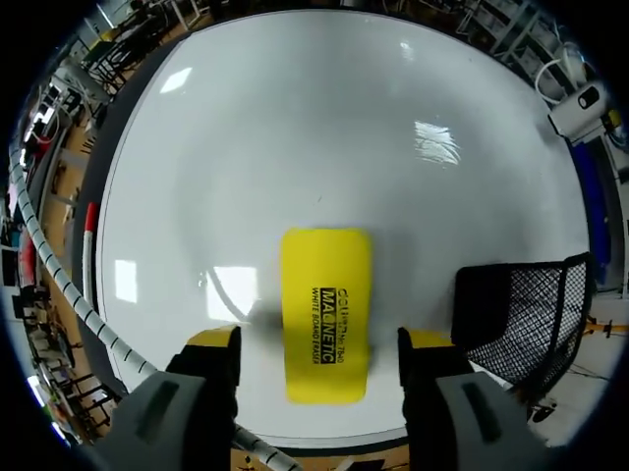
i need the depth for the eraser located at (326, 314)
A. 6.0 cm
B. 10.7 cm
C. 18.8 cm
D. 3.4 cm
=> B
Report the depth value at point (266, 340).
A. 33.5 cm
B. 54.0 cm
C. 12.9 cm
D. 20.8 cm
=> C
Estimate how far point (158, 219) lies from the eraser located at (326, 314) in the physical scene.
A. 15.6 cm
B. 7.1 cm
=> A
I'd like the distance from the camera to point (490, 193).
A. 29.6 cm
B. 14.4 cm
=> B
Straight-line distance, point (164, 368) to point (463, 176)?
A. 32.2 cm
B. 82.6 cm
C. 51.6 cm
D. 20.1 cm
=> A
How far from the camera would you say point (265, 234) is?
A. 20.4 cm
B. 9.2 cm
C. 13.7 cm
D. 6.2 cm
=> C
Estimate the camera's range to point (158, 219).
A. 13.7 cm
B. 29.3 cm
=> A
